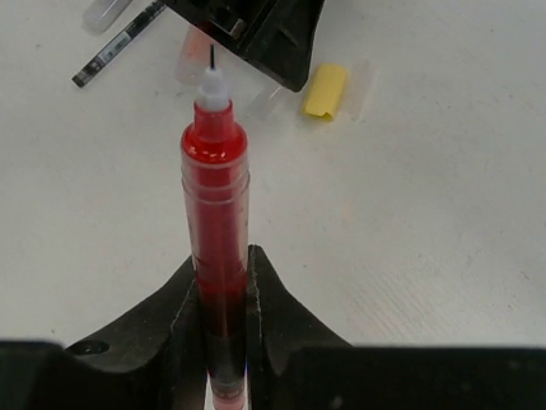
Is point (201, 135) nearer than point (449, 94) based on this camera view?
Yes

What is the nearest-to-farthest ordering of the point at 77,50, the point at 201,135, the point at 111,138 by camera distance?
the point at 201,135 → the point at 111,138 → the point at 77,50

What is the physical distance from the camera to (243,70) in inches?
14.89

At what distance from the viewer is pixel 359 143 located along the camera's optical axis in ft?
1.134

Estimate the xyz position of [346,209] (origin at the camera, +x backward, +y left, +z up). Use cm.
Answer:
(-33.1, -4.8, -0.3)

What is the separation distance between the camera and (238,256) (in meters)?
0.087

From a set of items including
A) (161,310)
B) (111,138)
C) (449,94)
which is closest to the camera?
(161,310)

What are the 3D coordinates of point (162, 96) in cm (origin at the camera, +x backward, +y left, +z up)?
(-38.0, 8.5, 8.4)

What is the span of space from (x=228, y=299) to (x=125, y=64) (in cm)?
34.2

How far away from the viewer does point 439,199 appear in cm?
32.5

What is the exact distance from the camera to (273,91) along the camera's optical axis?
1.209 feet

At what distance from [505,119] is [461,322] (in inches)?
5.52

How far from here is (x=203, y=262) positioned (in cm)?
8.8

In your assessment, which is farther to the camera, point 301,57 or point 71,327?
point 71,327

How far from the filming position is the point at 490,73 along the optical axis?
1.152 feet

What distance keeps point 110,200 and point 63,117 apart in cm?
8.7

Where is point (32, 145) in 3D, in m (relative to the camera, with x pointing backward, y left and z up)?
(-0.380, 0.188, 0.046)

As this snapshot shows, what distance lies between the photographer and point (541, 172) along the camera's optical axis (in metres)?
0.323

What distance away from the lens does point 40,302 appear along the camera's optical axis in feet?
1.100

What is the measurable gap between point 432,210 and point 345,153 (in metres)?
0.069

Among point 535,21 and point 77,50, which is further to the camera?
point 77,50

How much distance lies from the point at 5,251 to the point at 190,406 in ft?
1.033

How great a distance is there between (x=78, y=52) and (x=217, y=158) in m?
0.391
